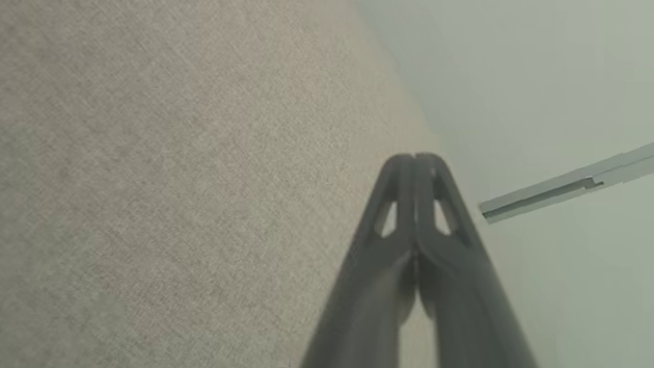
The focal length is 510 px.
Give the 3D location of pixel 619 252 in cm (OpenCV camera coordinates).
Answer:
(63.9, 15.6, 103.8)

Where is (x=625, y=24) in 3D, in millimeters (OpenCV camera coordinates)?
(480, -256, 730)

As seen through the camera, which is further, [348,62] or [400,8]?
[400,8]

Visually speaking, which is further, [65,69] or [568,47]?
[568,47]

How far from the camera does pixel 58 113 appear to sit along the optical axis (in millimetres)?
198

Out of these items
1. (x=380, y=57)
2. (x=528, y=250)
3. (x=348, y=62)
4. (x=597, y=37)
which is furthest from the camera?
(x=528, y=250)

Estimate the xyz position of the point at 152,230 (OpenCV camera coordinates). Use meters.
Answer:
(-0.066, 0.017, 0.216)

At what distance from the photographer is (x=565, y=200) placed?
0.982m

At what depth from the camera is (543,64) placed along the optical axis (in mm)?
808

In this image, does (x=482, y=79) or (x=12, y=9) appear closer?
(x=12, y=9)

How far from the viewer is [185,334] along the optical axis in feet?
0.709

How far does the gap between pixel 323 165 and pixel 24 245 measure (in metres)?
0.172

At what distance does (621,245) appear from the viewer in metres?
1.025

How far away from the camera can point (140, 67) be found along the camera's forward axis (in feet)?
0.759

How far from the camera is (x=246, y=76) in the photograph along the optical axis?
0.947 feet

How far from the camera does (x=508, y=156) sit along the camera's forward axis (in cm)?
94.2

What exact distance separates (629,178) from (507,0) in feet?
1.480

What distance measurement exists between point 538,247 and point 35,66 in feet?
3.491

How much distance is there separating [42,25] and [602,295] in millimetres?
1238

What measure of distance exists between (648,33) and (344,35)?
60.5 centimetres

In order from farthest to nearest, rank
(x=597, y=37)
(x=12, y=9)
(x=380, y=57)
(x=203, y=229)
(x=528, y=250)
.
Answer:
(x=528, y=250) > (x=597, y=37) > (x=380, y=57) > (x=203, y=229) > (x=12, y=9)

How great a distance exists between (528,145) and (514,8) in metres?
0.275

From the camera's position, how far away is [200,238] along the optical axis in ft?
0.763
